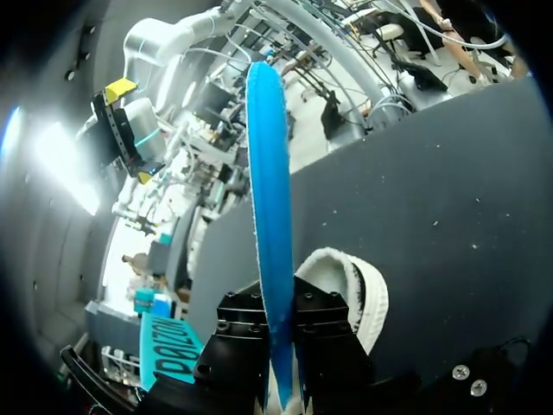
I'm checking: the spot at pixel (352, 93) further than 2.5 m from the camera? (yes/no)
no
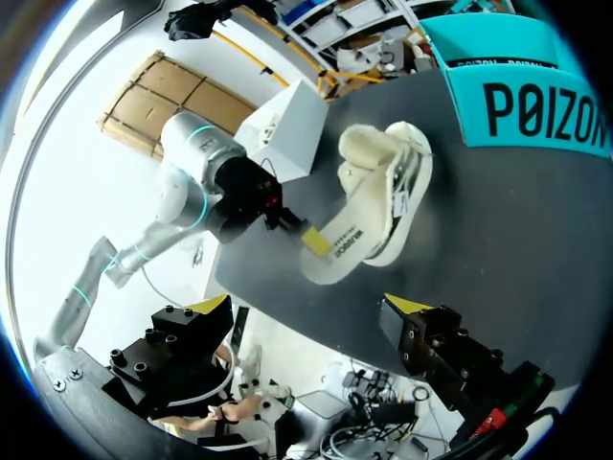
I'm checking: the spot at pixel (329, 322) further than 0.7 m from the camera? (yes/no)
no
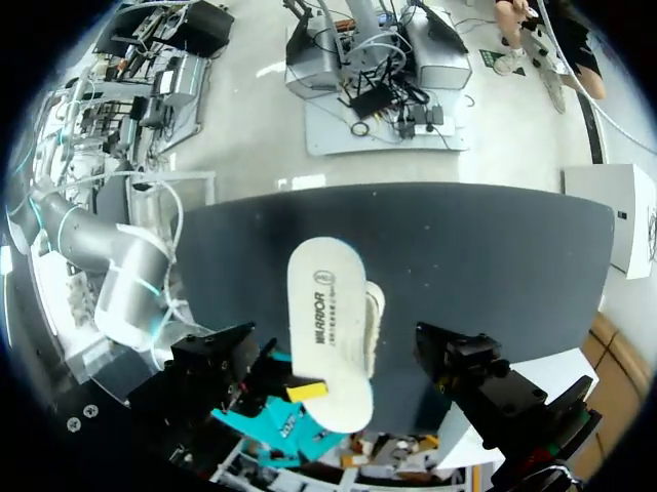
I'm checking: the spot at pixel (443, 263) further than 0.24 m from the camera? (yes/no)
yes
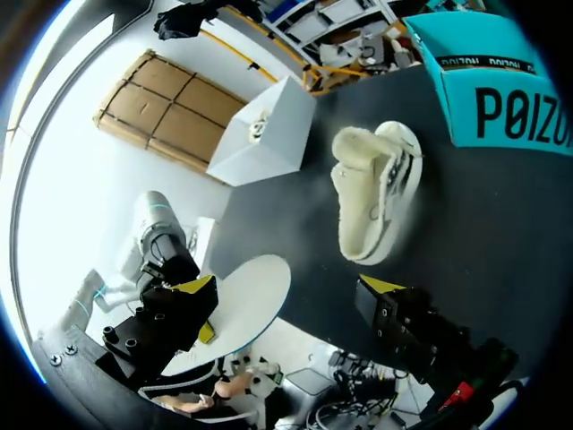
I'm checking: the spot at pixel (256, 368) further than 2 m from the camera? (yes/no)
no
